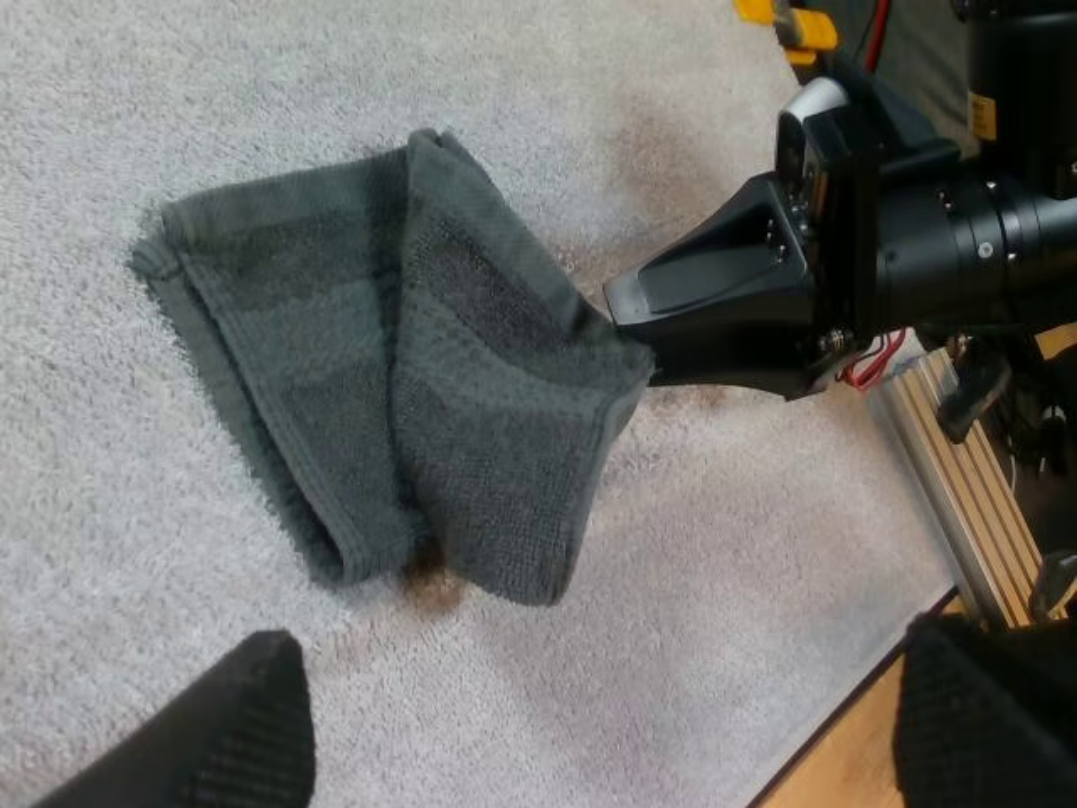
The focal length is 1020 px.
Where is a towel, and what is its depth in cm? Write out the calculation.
Location: (419, 406)
Opposite edges: (234, 184), (576, 558)
Apparent size = sqrt((576 - 234)^2 + (558 - 184)^2) = 507 px
Actual size: about 17.0 cm
Depth = focal length * actual size / apparent size = 1020 * 17.0 / 507 = 34.2 cm
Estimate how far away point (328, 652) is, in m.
0.317
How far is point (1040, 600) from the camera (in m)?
0.591
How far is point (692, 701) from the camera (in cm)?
41.5
